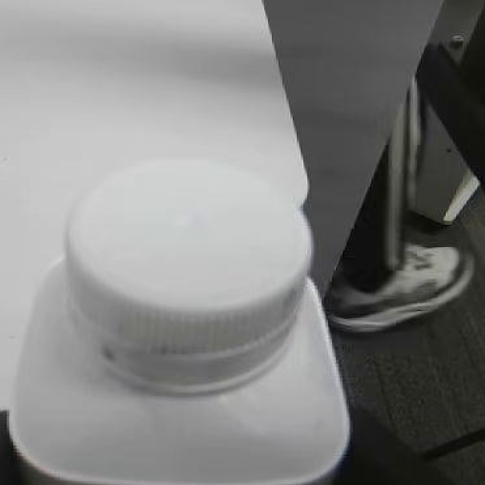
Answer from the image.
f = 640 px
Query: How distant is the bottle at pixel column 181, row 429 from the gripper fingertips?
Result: 2.4 cm
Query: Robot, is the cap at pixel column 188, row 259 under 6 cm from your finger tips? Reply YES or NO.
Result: YES
